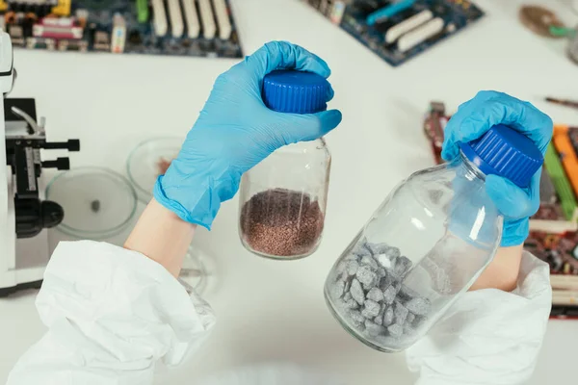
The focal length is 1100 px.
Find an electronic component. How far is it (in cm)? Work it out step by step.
Pixel: (57, 29)
Opposite edges: (32, 28), (82, 29)
Apparent span = √((82 - 32)² + (29 - 28)²) = 50 px
Actual span ≈ 5.3 cm
Depth = focal length · actual span / apparent span = 1100 · 5.3 / 50 = 116.6 cm
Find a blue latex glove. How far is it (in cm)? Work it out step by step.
Pixel: (239, 134)
Opposite edges: (170, 209), (310, 53)
Apparent span = √((310 - 170)² + (209 - 53)²) = 210 px
Actual span ≈ 15.9 cm
Depth = focal length · actual span / apparent span = 1100 · 15.9 / 210 = 83.3 cm
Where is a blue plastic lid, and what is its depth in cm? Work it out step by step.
Pixel: (505, 154)
Opposite edges: (459, 143), (540, 166)
Apparent span = √((540 - 459)² + (166 - 143)²) = 84 px
Actual span ≈ 6.0 cm
Depth = focal length · actual span / apparent span = 1100 · 6.0 / 84 = 78.6 cm
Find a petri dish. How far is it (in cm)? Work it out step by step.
Pixel: (92, 202)
Opposite edges: (46, 190), (135, 212)
Apparent span = √((135 - 46)² + (212 - 190)²) = 92 px
Actual span ≈ 8.3 cm
Depth = focal length · actual span / apparent span = 1100 · 8.3 / 92 = 99.2 cm
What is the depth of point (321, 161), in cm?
95.6
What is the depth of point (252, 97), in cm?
83.3
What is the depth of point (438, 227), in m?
0.874
